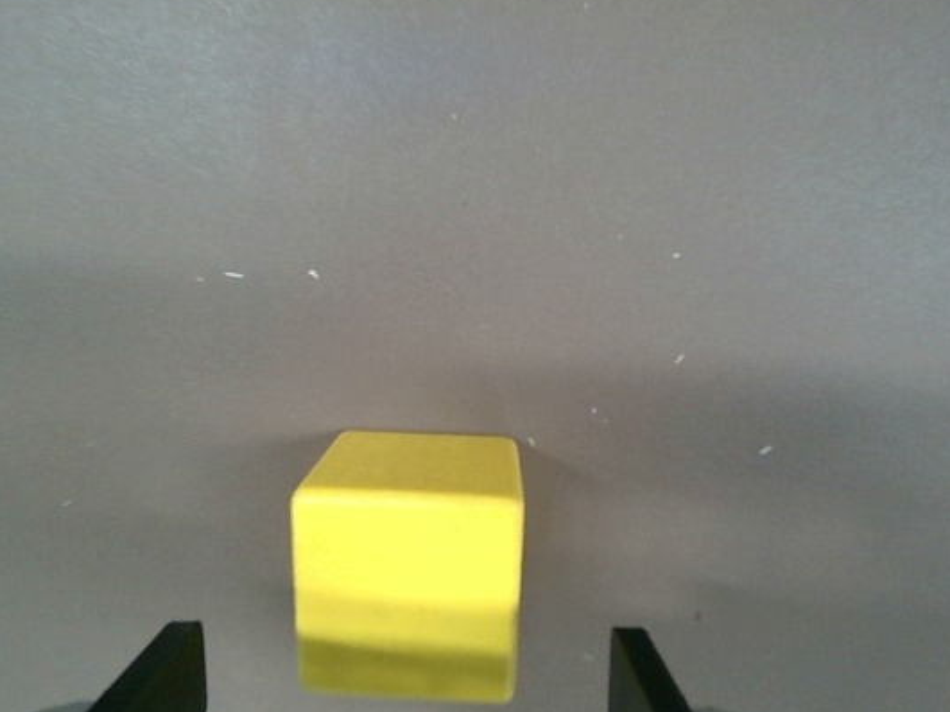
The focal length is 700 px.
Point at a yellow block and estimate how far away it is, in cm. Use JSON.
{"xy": [405, 519], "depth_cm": 14.5}
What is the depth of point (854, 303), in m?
0.176
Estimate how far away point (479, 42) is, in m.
0.167
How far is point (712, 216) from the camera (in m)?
0.173
